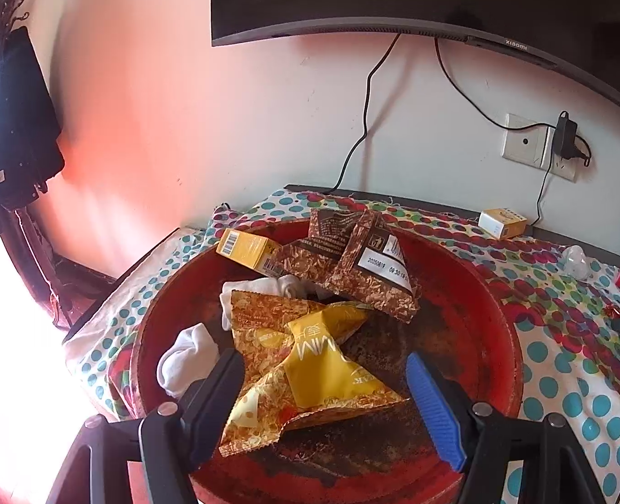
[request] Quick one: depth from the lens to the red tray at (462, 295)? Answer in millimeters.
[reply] 255 mm.
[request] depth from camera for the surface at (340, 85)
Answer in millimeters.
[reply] 432 mm.
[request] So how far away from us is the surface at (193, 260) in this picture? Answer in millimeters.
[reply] 278 mm.
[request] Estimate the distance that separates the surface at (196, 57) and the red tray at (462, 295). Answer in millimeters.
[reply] 663 mm.
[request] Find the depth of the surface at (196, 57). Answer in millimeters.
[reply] 470 mm.
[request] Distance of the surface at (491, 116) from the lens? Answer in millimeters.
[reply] 361 mm.
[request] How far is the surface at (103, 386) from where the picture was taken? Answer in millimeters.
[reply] 319 mm.
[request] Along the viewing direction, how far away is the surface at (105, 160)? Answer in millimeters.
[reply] 724 mm.
